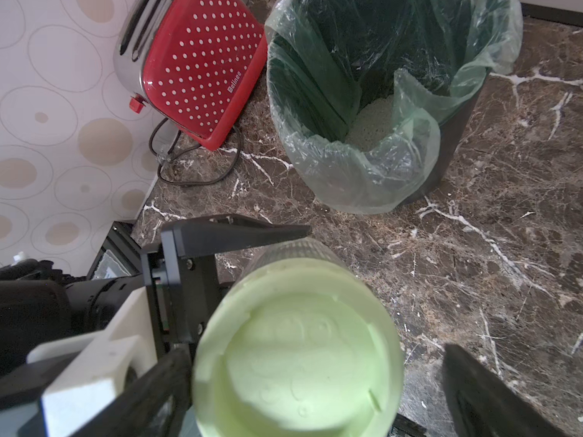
[INFO] the pale green lid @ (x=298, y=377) left-right offset from the fingertips: left by 0.7 centimeters
[INFO] depth to the pale green lid: 9.5 centimeters
